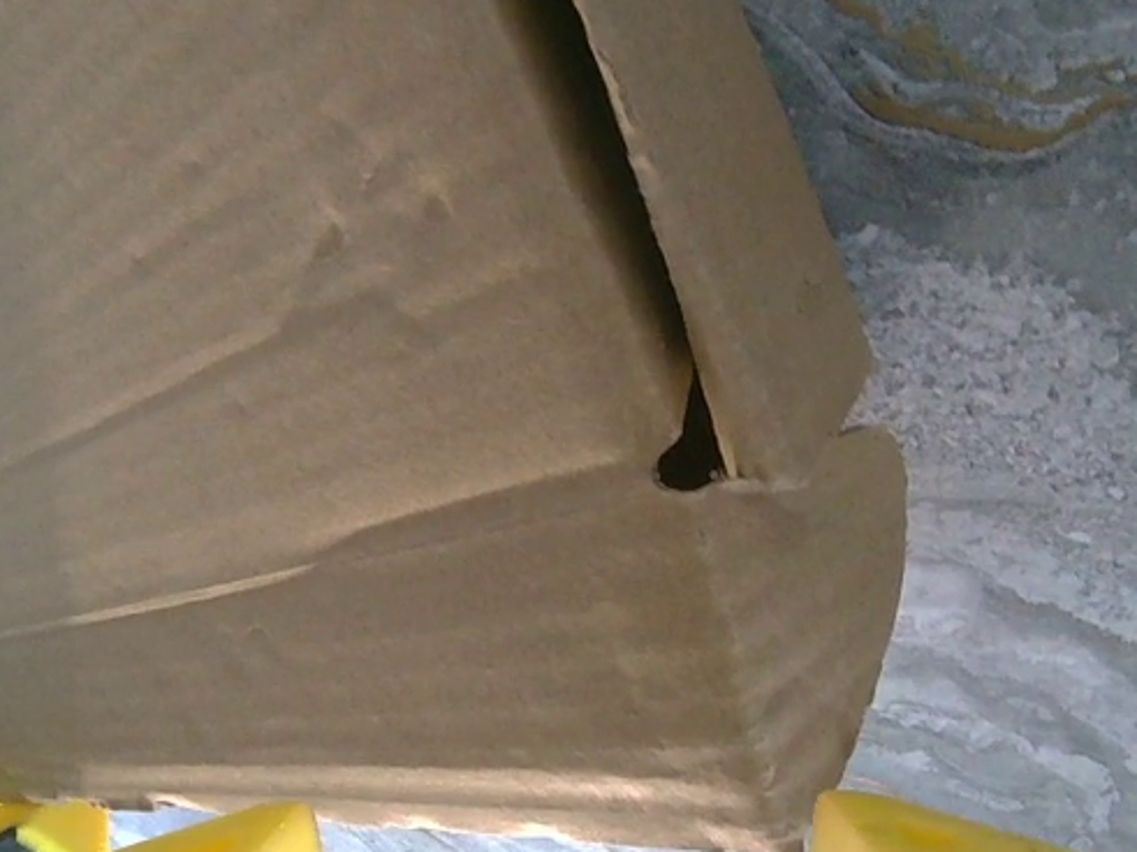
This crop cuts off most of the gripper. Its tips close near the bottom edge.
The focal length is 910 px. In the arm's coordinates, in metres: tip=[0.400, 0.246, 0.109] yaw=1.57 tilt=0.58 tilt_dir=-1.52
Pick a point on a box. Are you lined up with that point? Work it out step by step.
Box: at (323, 406)
Where the gripper would land: (652, 734)
Error right in the picture ≈ -0.053 m
Error up in the picture ≈ 0.030 m
Picture right, in the arm's axes = (cos(yaw), sin(yaw)) = (cos(1.57), sin(1.57)) = (0.001, 1.000)
Picture up, in the arm's axes = (-sin(yaw), cos(yaw)) = (-1.000, 0.001)
Move = error right × picture right + error up × picture up = -0.053 × (0.001, 1.000) + 0.030 × (-1.000, 0.001) = (-0.030, -0.053) m
Target = tip + move = (0.400, 0.246) + (-0.030, -0.053) = (0.370, 0.193) m
Distance to move = √((-0.030)² + (-0.053)²) = 0.061 m
Lined up (within 0.02 m)? 0.061 ≥ 0.02, so no
